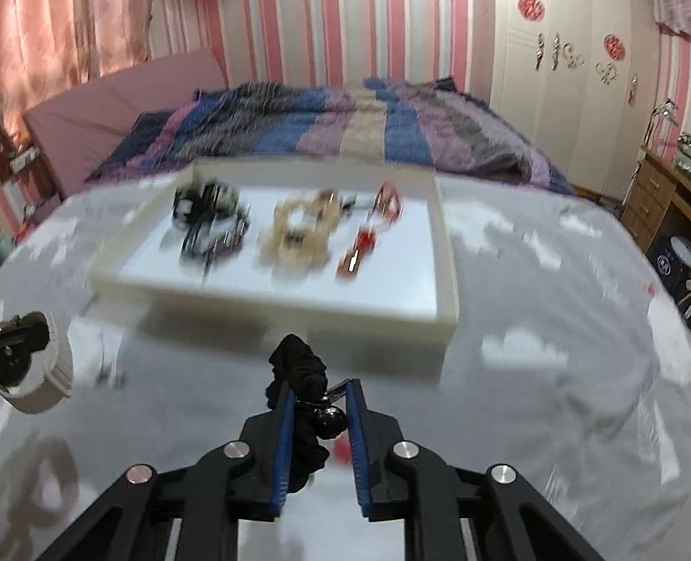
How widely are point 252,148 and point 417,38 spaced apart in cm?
206.5

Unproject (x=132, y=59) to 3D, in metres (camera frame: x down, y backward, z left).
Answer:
(-1.518, -1.414, 1.349)

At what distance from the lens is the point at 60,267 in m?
0.298

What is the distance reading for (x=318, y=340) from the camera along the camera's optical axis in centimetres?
23.2

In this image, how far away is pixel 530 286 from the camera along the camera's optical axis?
275 millimetres

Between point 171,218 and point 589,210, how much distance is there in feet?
2.019

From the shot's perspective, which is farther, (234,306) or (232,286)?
(232,286)

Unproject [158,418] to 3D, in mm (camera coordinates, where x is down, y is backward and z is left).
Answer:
(93, -178, 126)

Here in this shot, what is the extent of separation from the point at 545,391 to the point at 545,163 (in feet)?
4.013

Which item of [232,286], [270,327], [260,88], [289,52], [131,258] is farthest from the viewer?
[289,52]

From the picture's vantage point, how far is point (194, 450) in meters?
0.165

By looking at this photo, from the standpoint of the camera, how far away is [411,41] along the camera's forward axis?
2129mm

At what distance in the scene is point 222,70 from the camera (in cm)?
240.8

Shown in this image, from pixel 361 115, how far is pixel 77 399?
1578 millimetres

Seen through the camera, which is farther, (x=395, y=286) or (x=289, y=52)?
(x=289, y=52)

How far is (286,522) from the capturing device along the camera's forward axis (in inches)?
5.44

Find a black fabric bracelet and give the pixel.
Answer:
[299, 368]

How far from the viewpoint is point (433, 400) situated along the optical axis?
19.7 centimetres
